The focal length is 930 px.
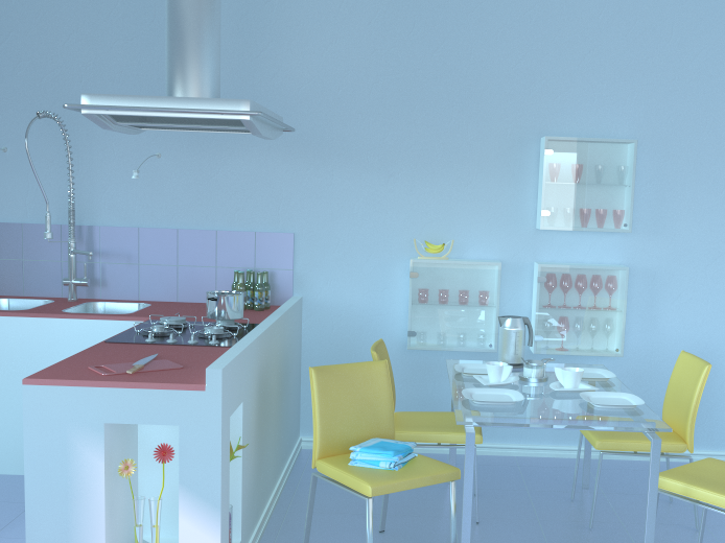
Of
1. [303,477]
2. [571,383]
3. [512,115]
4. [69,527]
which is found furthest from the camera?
[512,115]

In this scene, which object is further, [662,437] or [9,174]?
[9,174]

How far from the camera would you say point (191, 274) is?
4.78 meters

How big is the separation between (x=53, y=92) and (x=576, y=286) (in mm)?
2762

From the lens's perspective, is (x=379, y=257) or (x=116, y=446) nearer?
(x=116, y=446)

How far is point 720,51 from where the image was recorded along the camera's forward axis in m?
4.54

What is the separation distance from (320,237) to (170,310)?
2.72 feet

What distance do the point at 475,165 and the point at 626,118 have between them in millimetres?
785

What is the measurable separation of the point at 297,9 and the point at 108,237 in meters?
1.48

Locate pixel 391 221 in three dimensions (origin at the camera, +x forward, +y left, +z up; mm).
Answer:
(4710, -147, 250)

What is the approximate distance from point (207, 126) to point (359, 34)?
1.38 meters

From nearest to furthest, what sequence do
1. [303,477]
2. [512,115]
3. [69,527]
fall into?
1. [69,527]
2. [303,477]
3. [512,115]

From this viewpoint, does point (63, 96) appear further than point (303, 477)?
Yes

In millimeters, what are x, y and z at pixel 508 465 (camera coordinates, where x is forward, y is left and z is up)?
(4598, -735, -978)

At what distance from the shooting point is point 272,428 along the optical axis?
3.86 m

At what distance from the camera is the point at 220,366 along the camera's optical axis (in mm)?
2861

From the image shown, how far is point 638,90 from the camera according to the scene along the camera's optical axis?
4581 millimetres

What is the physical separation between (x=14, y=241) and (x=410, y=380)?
2.13 metres

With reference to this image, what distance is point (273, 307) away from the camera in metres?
4.68

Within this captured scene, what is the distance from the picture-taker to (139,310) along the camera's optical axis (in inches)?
174

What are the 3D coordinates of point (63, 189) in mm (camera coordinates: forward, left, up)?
(4797, 1500, 408)

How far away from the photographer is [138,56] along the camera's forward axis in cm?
472

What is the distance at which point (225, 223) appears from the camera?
15.6 feet
